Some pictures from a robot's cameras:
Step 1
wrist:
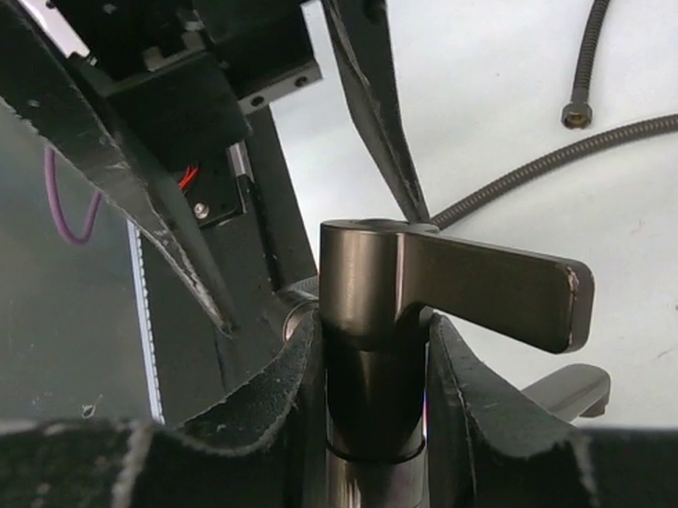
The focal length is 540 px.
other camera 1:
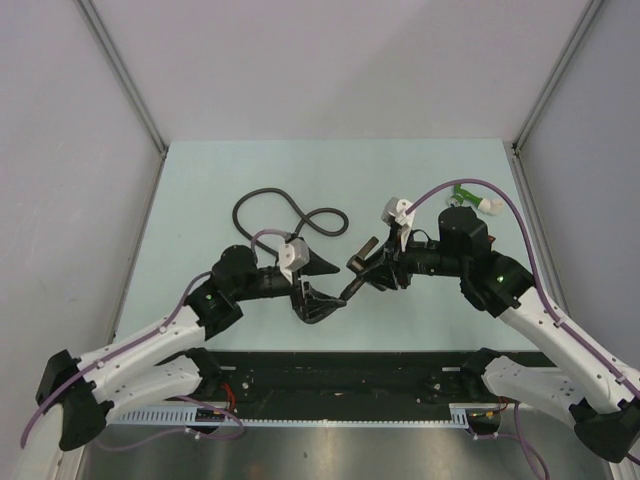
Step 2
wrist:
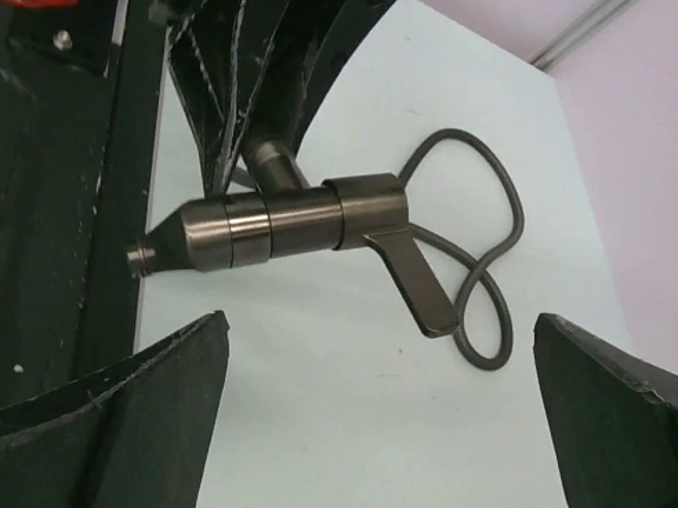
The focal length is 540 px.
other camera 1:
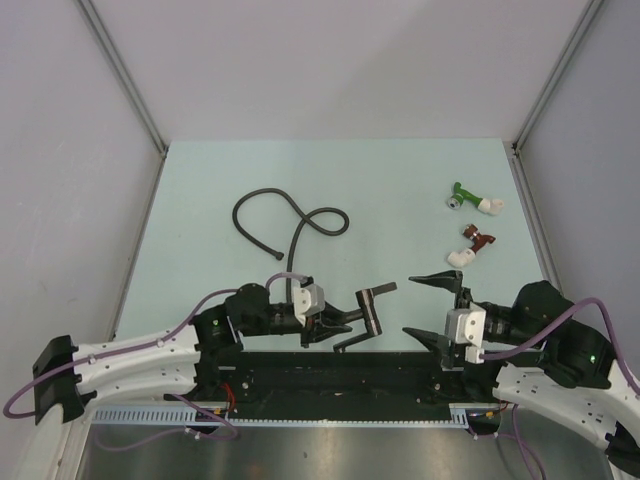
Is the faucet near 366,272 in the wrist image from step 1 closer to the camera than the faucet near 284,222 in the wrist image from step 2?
Yep.

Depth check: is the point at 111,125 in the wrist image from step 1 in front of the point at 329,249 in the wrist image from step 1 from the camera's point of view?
Nope.

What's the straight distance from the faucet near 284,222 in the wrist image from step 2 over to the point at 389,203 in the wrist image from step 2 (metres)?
About 0.041 metres.

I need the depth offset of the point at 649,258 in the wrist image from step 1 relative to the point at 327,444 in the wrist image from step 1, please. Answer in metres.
About 0.254 metres.

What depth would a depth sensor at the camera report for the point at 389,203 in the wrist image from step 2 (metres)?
About 0.213 metres.

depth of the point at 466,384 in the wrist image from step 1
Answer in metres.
About 0.091 metres.

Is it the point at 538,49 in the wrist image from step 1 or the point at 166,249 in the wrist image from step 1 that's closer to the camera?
The point at 166,249 in the wrist image from step 1.

